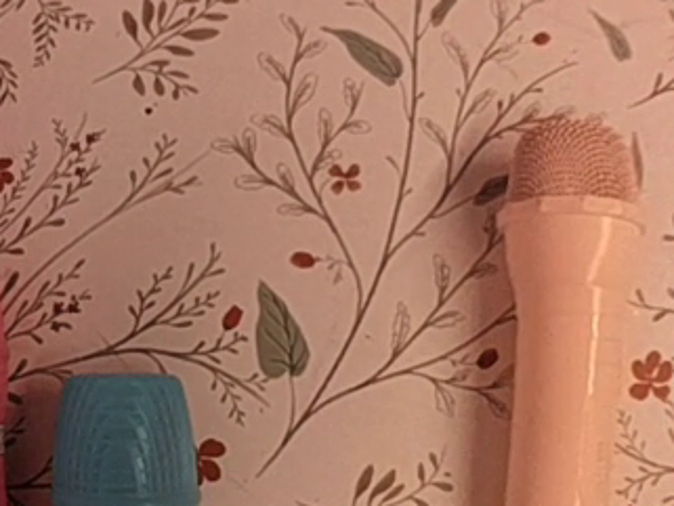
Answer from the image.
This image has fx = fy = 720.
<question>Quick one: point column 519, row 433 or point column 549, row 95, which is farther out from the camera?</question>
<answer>point column 549, row 95</answer>
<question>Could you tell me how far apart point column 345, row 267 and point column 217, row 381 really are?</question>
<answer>58 mm</answer>
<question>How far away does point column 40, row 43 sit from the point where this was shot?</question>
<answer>256 mm</answer>
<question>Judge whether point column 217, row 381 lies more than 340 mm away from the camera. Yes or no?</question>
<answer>no</answer>
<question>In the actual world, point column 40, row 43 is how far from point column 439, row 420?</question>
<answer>205 mm</answer>
